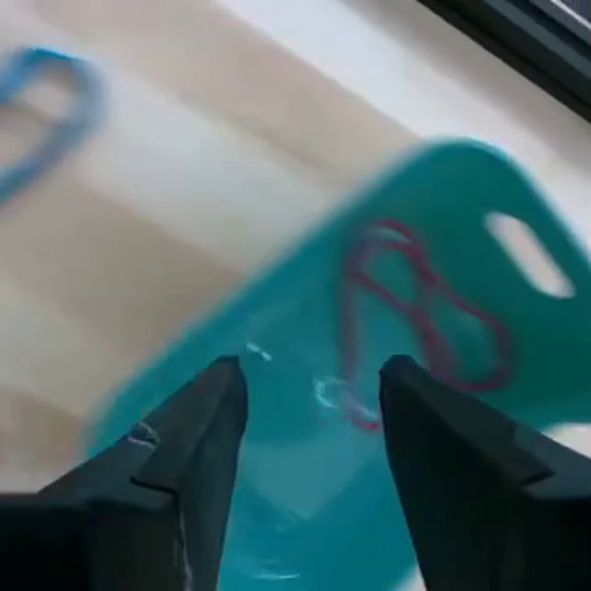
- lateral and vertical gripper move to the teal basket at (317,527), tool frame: 0.7 centimeters right and 9.3 centimeters down
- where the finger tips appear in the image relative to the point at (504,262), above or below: below
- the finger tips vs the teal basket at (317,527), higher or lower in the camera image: higher
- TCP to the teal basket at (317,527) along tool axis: 5.6 centimeters
